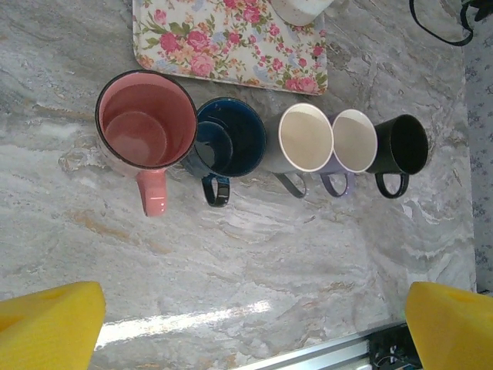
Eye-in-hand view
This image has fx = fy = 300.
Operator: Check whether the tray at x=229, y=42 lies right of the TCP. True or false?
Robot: false
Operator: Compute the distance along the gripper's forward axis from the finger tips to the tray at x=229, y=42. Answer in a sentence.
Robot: Moving straight along its axis, the tool tip reaches the level of the tray at x=229, y=42 after 15.9 in.
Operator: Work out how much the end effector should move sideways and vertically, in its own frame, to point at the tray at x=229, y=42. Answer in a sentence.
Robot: The alignment correction needed for the tray at x=229, y=42 in the end effector's frame is 1.4 in left and 2.8 in up.
